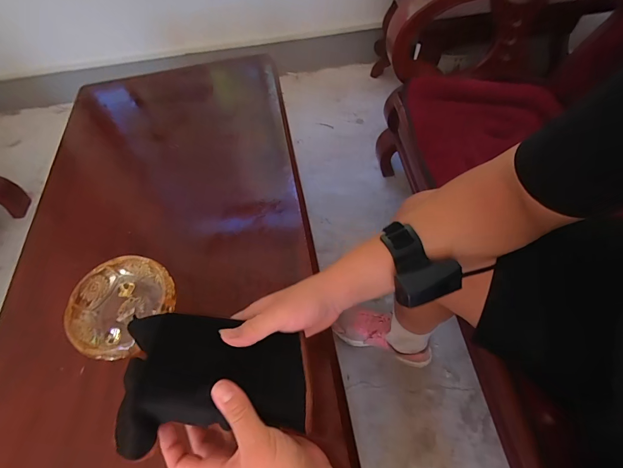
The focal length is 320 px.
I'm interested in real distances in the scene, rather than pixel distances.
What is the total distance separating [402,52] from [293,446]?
0.904 metres

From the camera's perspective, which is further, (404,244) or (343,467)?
(343,467)

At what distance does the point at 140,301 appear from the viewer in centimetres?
48.5

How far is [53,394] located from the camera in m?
0.447

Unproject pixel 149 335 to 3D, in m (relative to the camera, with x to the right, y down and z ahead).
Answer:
(-0.172, 0.107, 0.338)

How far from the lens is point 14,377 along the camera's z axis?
1.472ft

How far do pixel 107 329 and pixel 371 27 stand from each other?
1700mm

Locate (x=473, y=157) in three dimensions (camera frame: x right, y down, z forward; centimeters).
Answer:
(37.2, -17.6, 74.8)

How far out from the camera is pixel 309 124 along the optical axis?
1424 millimetres

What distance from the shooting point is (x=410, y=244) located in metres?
0.354

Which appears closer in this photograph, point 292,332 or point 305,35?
point 292,332

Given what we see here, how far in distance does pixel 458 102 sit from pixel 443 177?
0.247 m

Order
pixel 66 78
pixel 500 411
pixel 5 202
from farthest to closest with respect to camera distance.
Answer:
1. pixel 66 78
2. pixel 5 202
3. pixel 500 411

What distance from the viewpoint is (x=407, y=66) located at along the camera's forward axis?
0.884 m

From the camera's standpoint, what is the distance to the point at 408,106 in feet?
2.833

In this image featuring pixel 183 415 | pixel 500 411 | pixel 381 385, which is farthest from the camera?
pixel 381 385

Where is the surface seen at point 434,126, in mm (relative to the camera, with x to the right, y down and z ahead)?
(321, -279, 849)

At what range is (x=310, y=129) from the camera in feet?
4.643

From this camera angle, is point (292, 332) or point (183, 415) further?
point (292, 332)

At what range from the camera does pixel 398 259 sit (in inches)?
14.10

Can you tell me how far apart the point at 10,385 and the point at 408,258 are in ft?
1.867

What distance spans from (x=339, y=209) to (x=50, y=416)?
93.6cm

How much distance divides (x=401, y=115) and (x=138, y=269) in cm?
77.2
